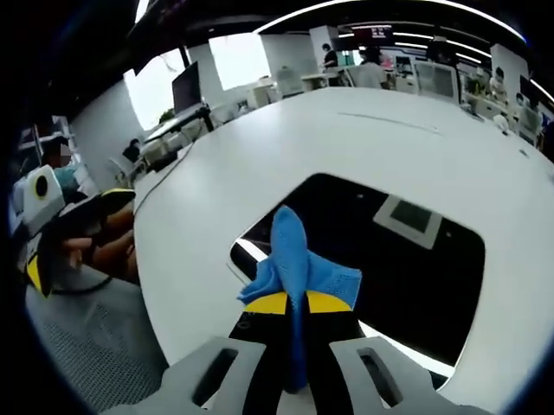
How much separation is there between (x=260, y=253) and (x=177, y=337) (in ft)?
0.392

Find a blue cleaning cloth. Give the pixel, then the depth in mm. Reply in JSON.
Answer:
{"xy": [294, 258], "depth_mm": 118}

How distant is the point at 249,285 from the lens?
0.128 meters

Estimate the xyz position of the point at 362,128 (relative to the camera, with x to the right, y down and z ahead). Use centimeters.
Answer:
(16.2, -18.1, 34.5)

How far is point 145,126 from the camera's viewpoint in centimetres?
300.7

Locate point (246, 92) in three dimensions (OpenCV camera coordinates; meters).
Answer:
(-1.114, -3.262, 4.141)

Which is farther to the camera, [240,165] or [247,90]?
[247,90]

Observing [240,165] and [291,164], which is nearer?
[291,164]

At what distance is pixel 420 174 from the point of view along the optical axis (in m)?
0.201

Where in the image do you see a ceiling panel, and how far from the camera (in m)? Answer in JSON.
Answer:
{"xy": [415, 218], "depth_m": 0.149}

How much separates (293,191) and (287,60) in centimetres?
595.3

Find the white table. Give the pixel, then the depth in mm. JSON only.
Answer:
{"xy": [346, 129], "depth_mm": 352}

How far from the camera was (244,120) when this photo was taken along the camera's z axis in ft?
2.058

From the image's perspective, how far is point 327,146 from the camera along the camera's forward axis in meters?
0.304

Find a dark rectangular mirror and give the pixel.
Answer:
[408,258]

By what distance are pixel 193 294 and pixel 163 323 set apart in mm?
52

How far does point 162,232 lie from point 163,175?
28.5 cm

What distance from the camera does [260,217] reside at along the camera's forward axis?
0.209 metres

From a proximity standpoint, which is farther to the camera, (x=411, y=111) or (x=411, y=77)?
(x=411, y=77)

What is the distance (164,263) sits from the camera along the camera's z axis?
0.189 meters

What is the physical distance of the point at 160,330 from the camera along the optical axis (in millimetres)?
123
